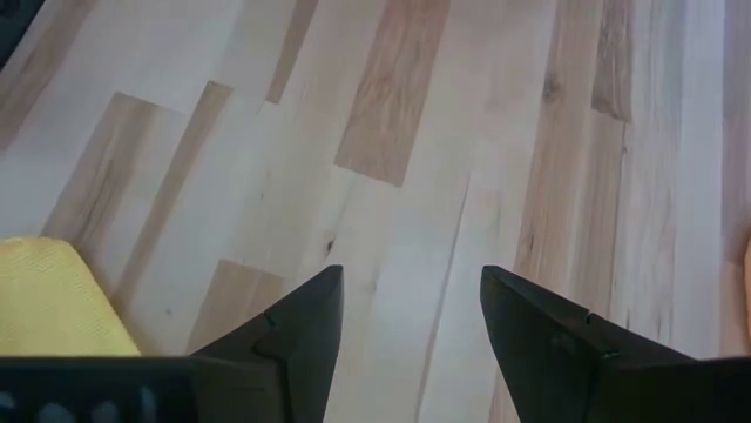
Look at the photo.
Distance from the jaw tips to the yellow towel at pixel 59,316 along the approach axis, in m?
0.058
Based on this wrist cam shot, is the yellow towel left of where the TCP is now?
yes
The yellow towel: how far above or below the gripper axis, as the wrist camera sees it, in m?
down 0.055
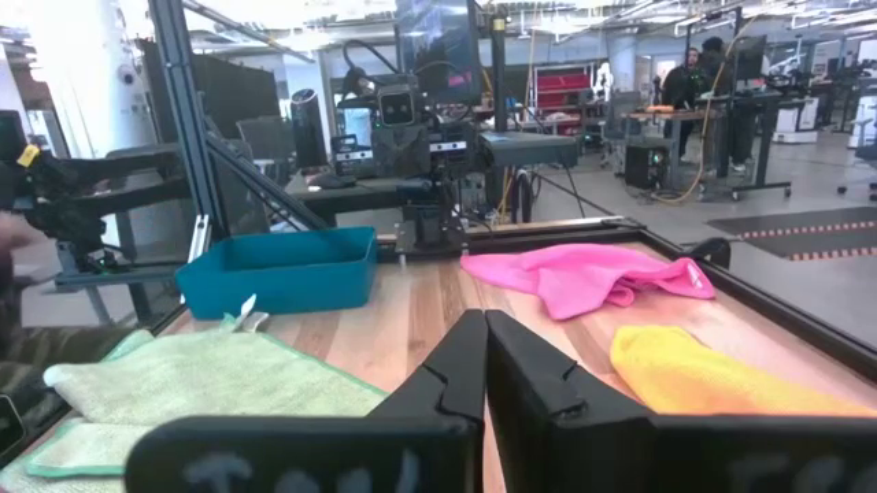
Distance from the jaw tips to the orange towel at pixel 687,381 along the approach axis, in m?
0.189
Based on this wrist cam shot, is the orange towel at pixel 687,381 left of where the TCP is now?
no
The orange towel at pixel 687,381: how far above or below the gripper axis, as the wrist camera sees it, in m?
down 0.160
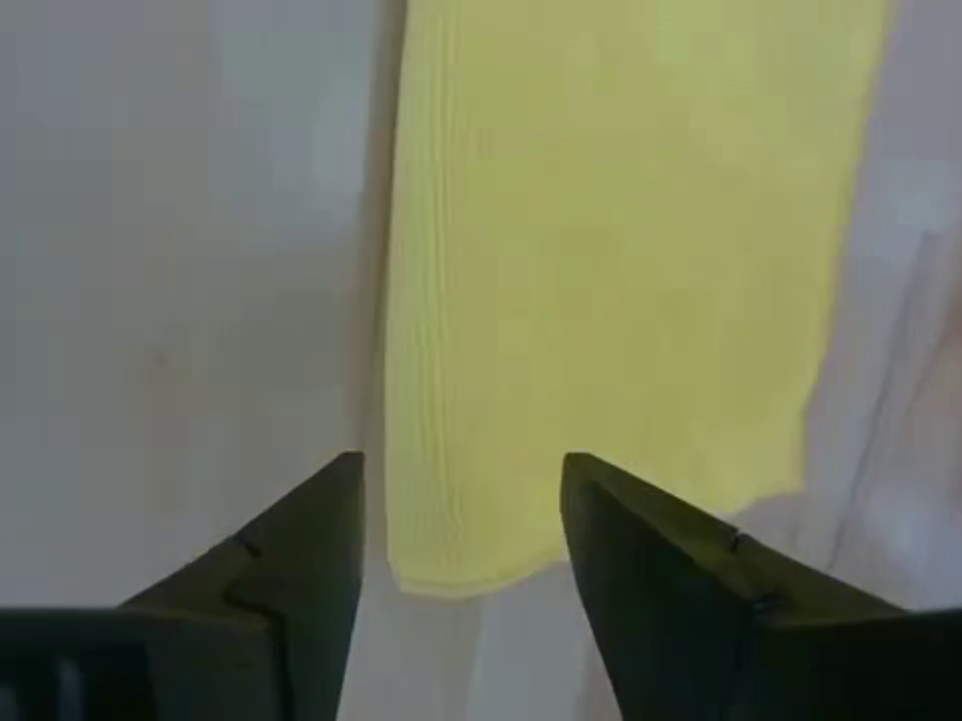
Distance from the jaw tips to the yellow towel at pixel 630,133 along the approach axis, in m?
0.088
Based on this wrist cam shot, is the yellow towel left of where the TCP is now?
no
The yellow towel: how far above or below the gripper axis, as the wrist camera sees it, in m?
up 0.053
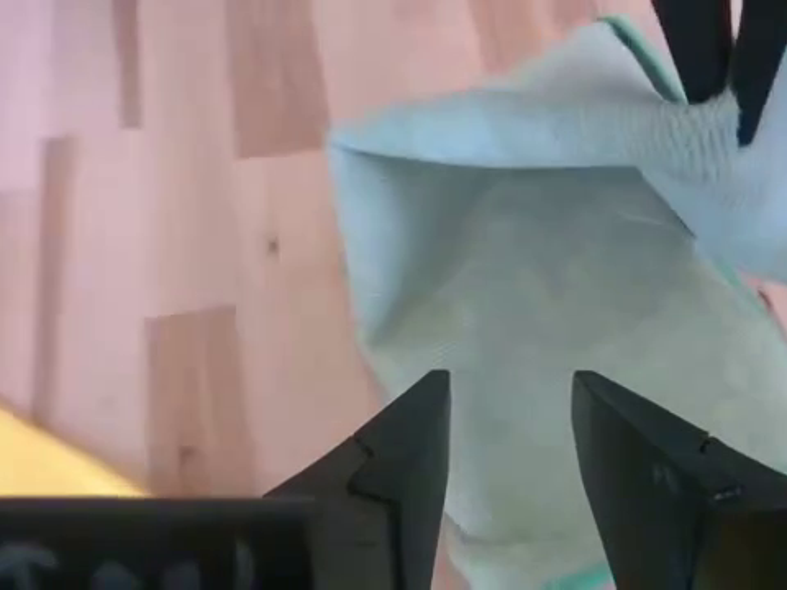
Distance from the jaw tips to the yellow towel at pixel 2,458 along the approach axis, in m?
0.067
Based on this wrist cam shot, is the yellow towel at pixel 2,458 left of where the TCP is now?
yes
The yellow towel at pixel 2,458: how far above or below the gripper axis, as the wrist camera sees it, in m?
down 0.069
